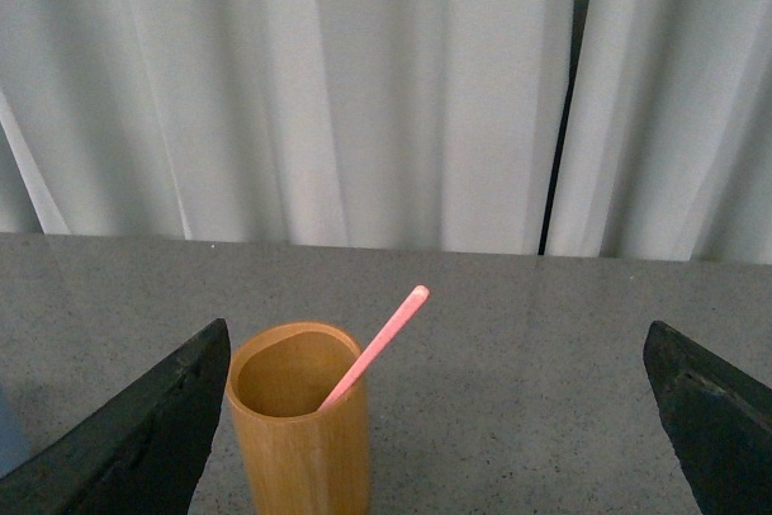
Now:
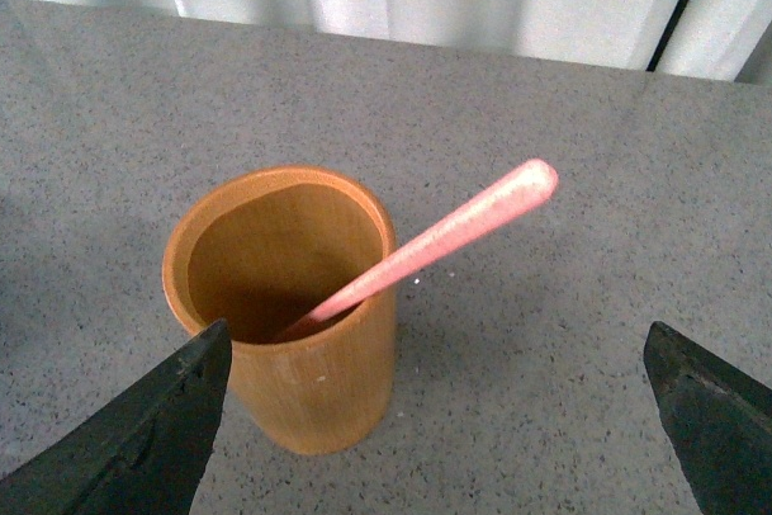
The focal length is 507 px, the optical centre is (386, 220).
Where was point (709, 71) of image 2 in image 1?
[577, 252]
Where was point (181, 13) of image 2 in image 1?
[188, 237]
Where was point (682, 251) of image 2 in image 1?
[574, 376]
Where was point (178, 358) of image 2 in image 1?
on the gripper
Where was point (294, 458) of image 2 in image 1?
out of view
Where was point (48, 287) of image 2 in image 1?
hidden
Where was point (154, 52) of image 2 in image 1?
[167, 267]
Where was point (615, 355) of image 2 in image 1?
[533, 454]
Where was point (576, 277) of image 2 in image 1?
[499, 402]
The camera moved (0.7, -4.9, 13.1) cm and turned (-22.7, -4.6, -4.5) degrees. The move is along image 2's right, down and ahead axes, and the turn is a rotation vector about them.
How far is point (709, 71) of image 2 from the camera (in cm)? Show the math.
In image 1: (577, 252)
Lens distortion: small
Without the rotation = (577, 252) rotated by (22.7, 4.6, 4.5) degrees = (642, 61)
Disparity in x = 642 - 709 = -67 px
Pixels from centre = 642 - 386 = 256 px
Depth = (focal length * move right - pixels from centre * move ahead) / disparity = (507 * 0.7 - 256 * 13.1) / (-67) = (354.9 - 3353.6) / (-67) = -2998.7 / (-67) = 44.8 cm
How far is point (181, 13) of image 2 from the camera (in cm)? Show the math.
In image 1: (188, 237)
Lens distortion: small
Without the rotation = (188, 237) rotated by (22.7, 4.6, 4.5) degrees = (229, 15)
Disparity in x = 229 - 181 = 48 px
Pixels from centre = 229 - 386 = -157 px
Depth = (focal length * move right - pixels from centre * move ahead) / disparity = (507 * 0.7 - (-157) * 13.1) / 48 = (354.9 - (-2056.7)) / 48 = 2411.6 / 48 = 50.2 cm
